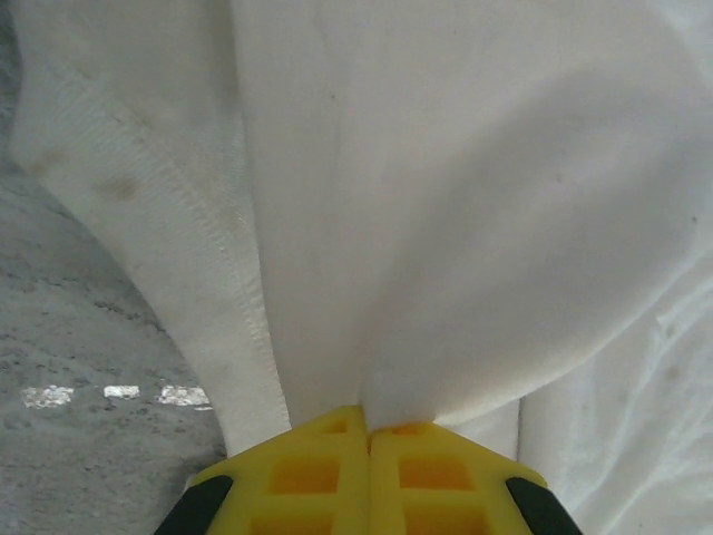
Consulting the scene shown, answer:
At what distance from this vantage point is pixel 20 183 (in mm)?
94

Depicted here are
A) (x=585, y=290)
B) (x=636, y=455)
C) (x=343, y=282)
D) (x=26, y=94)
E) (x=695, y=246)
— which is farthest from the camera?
(x=636, y=455)

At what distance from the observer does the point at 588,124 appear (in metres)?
0.15

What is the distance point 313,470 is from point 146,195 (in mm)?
71

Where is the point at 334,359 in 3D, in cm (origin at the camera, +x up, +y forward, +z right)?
(-2.3, 11.1, -0.7)

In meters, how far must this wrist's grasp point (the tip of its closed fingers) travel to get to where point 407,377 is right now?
0.01

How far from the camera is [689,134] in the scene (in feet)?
0.55

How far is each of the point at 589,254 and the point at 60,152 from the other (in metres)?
0.16

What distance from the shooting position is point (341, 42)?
4.16 inches

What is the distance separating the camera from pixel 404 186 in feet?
0.41

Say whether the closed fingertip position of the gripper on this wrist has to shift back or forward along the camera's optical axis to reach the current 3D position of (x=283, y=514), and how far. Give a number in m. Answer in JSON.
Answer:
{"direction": "back", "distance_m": 0.035}

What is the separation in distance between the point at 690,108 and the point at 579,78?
0.189ft

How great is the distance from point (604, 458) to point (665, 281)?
85mm

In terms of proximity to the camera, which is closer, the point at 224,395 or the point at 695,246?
the point at 224,395

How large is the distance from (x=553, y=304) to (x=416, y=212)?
55 mm

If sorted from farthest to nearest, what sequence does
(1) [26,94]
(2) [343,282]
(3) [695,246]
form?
(3) [695,246], (2) [343,282], (1) [26,94]

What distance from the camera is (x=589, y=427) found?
0.19 meters

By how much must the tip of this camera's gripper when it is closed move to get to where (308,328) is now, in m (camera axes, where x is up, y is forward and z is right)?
(0.019, 0.025, -0.016)

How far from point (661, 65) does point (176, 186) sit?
170mm

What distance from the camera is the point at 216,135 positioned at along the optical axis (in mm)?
104

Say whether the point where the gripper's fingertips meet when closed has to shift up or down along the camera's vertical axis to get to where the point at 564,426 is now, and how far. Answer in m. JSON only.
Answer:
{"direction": "down", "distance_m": 0.029}

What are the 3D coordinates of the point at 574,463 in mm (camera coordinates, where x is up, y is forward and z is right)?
(-84, 188, 92)

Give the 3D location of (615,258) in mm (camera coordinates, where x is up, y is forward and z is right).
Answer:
(4, 159, 93)

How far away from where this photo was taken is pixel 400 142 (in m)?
0.12

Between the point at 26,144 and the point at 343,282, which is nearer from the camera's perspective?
the point at 26,144

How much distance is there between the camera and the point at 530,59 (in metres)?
0.13
